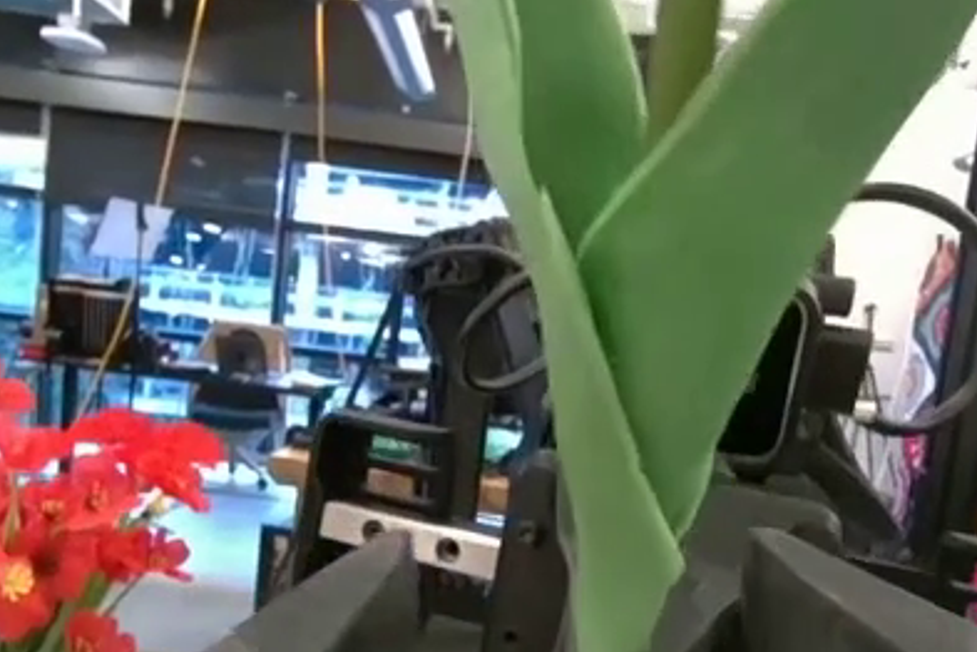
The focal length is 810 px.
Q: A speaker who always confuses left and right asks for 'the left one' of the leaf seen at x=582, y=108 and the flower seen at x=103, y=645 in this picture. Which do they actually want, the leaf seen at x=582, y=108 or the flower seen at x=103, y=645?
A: The leaf
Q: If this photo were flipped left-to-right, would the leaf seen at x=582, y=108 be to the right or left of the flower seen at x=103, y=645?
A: Left
